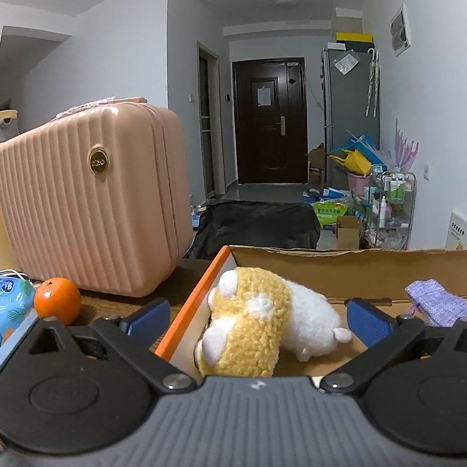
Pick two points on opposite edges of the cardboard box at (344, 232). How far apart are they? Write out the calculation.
Physical size ≈ 19.4 cm
Endpoints: (335, 232), (362, 232)
Size in the image = 362 − 335 = 27 px
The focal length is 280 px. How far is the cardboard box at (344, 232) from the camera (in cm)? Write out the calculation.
Depth = focal length × physical size ÷ size in the image = 280 × 19.4 ÷ 27 = 201.2 cm
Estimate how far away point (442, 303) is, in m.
0.177
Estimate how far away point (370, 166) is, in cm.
208.5
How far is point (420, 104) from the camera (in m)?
1.411
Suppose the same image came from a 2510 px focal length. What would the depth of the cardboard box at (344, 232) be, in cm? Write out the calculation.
Depth = focal length × physical size ÷ size in the image = 2510 × 19.4 ÷ 27 = 1803.5 cm
